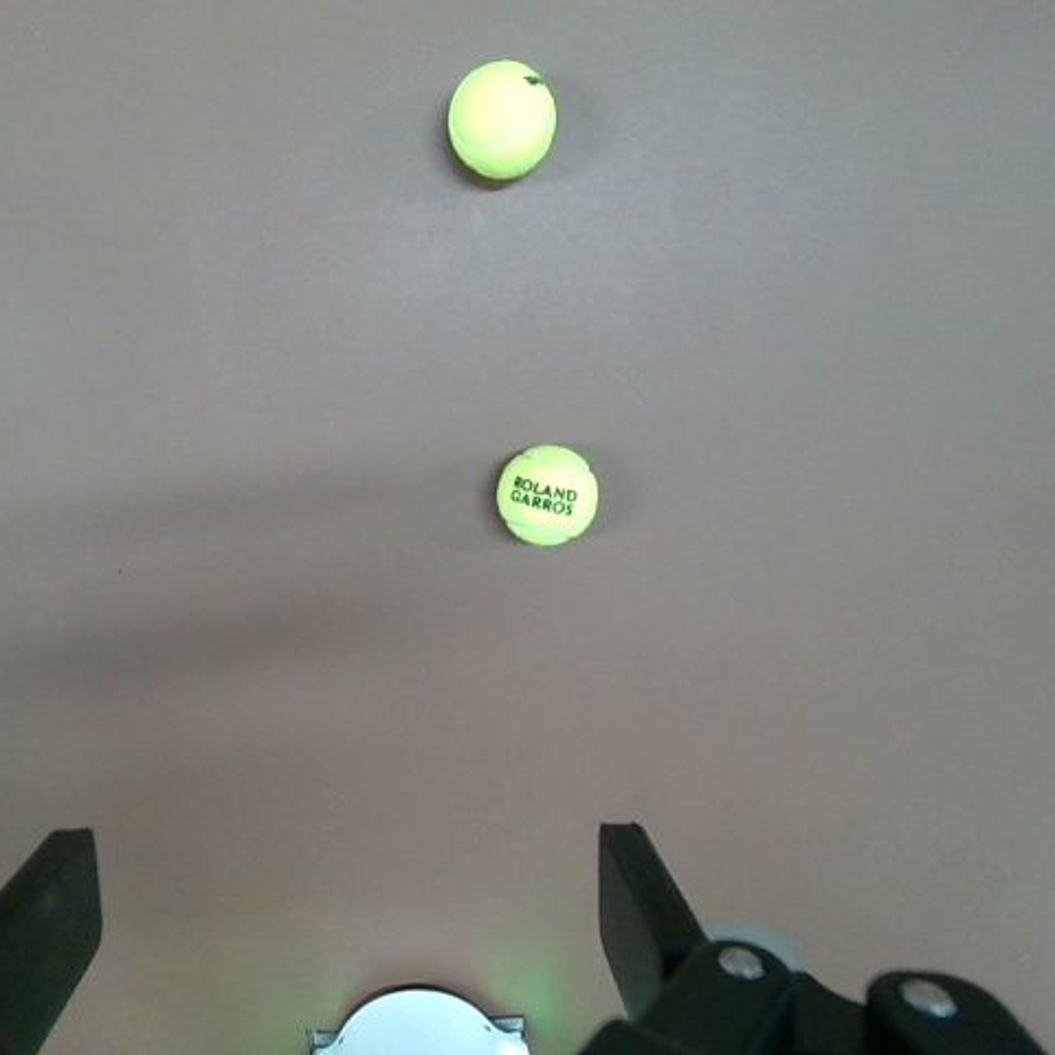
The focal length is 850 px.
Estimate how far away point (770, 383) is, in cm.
59.9
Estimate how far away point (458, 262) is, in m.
0.585
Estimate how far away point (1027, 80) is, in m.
0.551
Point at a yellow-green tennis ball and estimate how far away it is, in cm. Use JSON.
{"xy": [500, 108], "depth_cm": 51.6}
